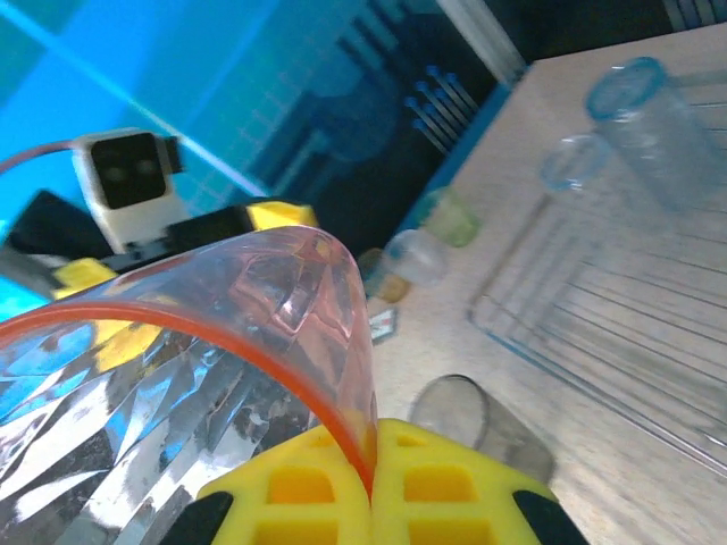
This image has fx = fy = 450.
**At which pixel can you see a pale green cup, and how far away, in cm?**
x=452, y=216, 68.5 cm

